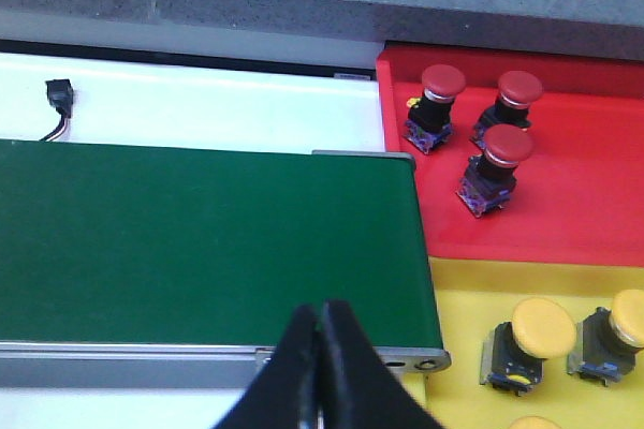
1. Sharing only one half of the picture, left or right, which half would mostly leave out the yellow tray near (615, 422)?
left
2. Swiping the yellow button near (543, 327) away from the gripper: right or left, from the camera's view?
right
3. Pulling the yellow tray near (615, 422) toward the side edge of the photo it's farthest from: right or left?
left
